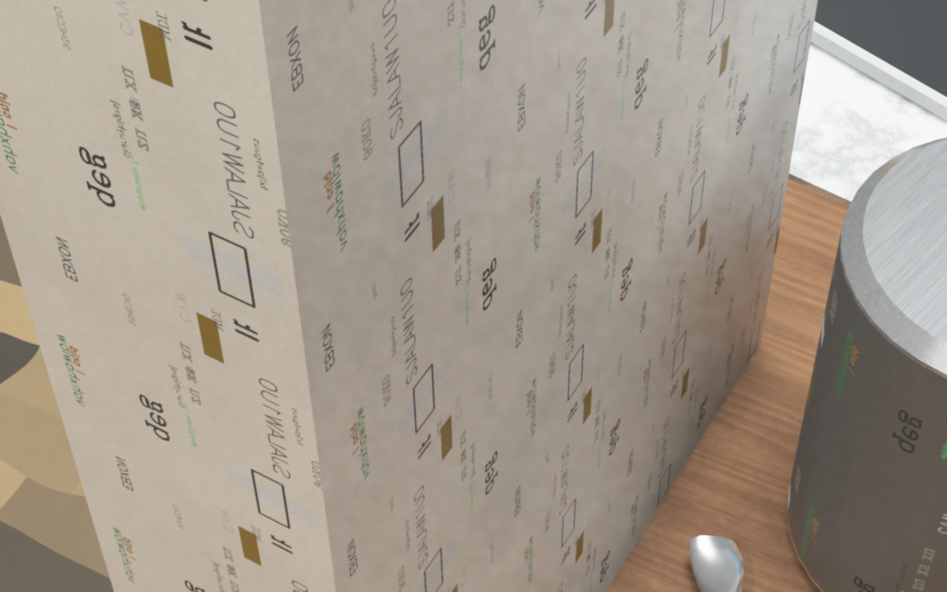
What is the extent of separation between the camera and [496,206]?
0.979 feet

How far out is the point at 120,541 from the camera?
1.099ft

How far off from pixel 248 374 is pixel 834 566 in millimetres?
231

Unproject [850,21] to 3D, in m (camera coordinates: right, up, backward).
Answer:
(0.117, 0.086, -0.594)

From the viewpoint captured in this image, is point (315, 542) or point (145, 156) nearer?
point (145, 156)

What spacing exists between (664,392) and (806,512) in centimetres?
4.9

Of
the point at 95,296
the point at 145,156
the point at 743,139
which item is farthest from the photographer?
the point at 743,139

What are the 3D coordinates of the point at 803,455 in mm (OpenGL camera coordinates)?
(79, -38, -459)

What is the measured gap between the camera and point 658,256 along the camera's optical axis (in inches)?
15.54

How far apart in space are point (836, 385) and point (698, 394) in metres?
0.06

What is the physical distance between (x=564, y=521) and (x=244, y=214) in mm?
188

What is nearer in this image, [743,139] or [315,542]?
[315,542]

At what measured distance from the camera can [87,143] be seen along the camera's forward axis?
248mm

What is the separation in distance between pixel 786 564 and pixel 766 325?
0.08 meters

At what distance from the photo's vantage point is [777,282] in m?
0.54

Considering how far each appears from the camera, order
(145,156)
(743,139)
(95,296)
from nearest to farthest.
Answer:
(145,156) → (95,296) → (743,139)

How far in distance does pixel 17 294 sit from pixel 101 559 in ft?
0.83

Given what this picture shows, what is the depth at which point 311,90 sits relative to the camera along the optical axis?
0.745 feet

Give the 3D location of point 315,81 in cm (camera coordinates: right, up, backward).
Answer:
(-1.9, 2.6, -22.7)

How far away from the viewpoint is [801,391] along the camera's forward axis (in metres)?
0.52

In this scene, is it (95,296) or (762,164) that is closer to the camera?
(95,296)

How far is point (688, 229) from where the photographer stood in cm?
40.8

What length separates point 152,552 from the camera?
13.03 inches
